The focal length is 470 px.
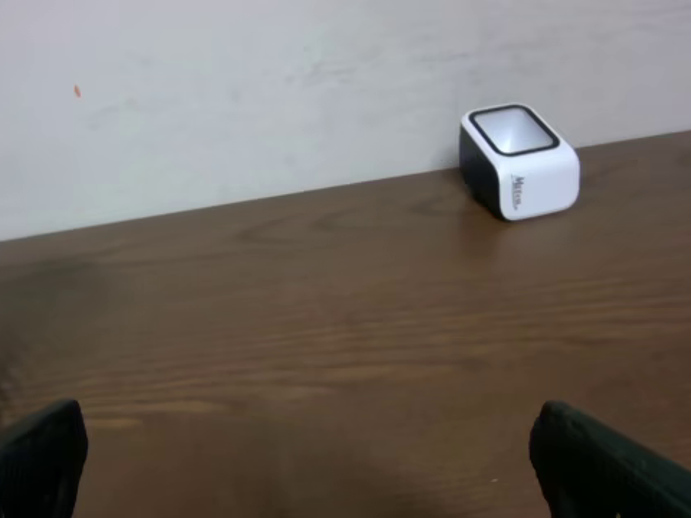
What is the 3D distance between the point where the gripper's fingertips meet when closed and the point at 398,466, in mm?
199

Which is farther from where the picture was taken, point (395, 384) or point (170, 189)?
point (170, 189)

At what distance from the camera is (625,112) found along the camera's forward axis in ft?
2.090

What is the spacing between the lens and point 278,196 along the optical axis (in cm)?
61.1

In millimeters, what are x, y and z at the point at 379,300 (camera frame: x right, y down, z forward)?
(28, 35, 406)

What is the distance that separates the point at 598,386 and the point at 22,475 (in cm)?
32.3

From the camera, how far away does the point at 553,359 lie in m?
0.333

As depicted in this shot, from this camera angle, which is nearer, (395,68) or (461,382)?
(461,382)

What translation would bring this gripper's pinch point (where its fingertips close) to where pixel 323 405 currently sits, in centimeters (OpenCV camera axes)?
(-0.7, 6.4, 21.8)

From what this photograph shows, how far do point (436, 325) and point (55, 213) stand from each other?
0.499 metres

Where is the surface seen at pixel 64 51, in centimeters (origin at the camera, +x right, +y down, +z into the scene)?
(-30.9, -22.9, 48.5)

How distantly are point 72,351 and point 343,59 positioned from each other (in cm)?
41.6

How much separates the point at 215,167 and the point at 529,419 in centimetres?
44.8

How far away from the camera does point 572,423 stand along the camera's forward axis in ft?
0.280

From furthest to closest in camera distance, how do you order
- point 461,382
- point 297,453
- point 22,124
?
point 22,124 → point 461,382 → point 297,453

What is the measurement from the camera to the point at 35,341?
395mm

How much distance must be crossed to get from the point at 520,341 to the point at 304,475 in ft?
0.598

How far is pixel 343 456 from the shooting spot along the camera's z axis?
27.8cm

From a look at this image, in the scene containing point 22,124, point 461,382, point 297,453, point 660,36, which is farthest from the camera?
point 660,36

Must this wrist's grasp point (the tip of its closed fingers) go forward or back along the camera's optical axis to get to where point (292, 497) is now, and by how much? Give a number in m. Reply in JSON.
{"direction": "forward", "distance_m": 0.164}

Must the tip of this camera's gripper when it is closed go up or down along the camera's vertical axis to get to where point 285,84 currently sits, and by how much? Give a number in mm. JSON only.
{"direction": "up", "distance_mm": 238}

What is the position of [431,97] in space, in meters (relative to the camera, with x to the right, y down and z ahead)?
(0.102, -0.197, 0.577)

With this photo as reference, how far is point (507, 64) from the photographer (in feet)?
1.884

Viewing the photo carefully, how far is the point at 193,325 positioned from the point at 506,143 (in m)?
0.358

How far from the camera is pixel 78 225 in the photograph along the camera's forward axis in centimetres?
58.4

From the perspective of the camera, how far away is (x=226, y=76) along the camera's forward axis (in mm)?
524

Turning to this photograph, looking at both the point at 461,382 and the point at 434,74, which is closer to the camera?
the point at 461,382
